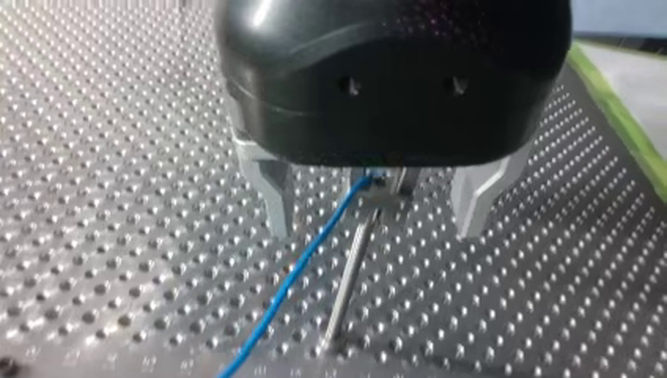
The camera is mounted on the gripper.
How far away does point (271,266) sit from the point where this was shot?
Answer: I'd say 324 millimetres.
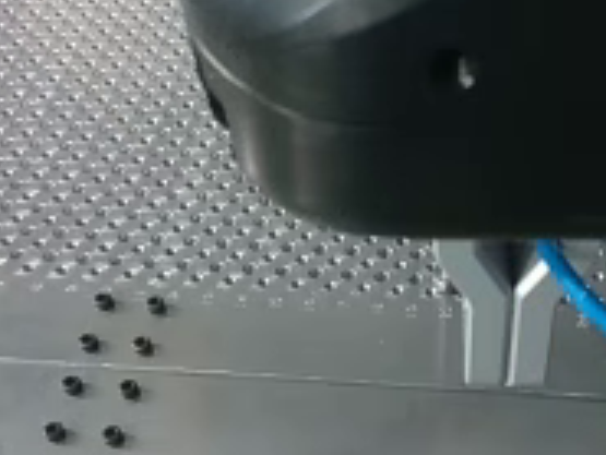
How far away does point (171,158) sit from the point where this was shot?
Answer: I'd say 684 millimetres.
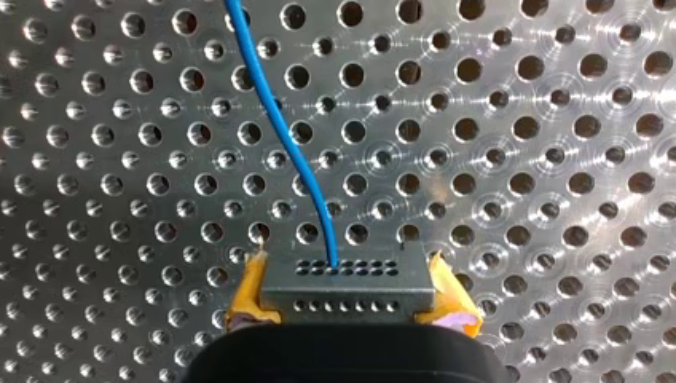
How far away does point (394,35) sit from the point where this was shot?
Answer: I'd say 166 millimetres.
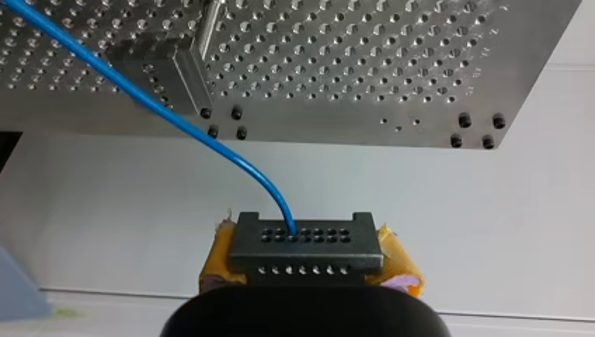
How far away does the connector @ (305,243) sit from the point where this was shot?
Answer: I'd say 115 millimetres.
